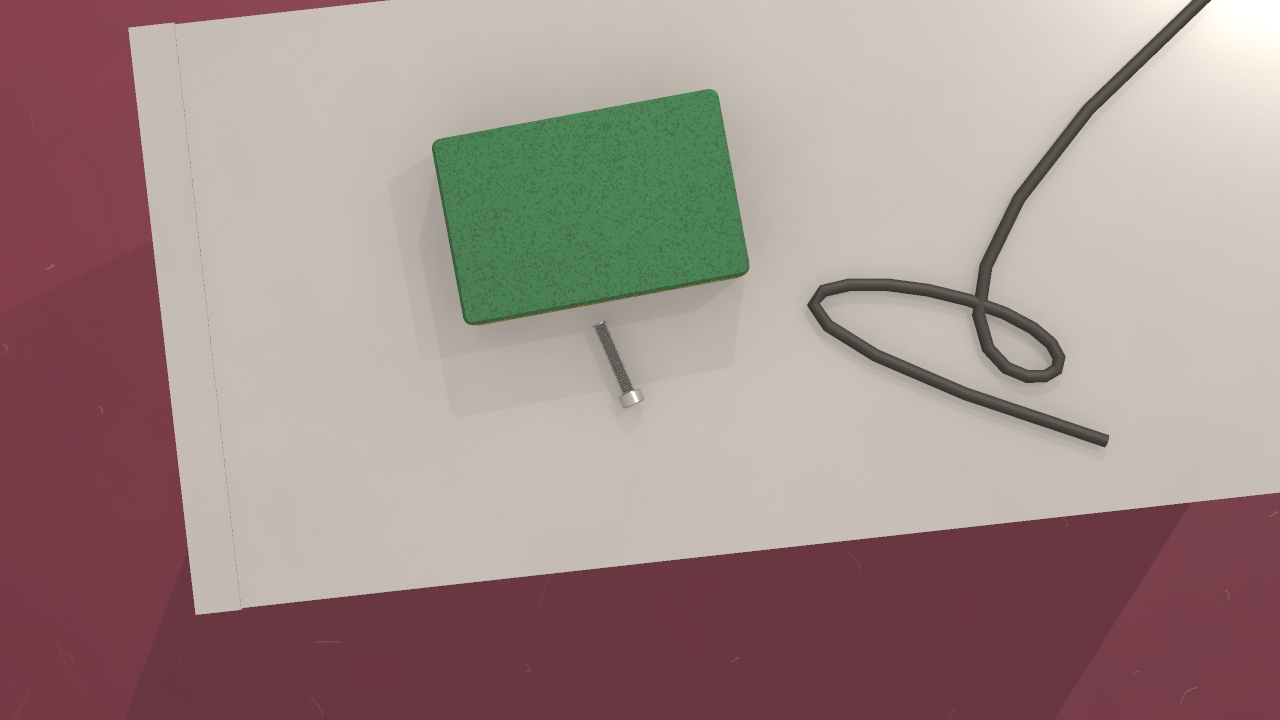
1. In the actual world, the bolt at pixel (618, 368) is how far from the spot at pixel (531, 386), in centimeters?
about 3.0 cm
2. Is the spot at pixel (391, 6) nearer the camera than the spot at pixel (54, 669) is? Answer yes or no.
yes
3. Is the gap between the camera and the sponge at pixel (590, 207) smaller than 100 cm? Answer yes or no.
yes
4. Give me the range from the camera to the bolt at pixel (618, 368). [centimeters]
about 61.8 cm
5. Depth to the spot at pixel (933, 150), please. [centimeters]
about 62.3 cm
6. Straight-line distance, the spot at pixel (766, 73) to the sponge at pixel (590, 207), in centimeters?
about 7.7 cm
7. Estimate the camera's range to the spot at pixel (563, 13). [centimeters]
about 62.2 cm
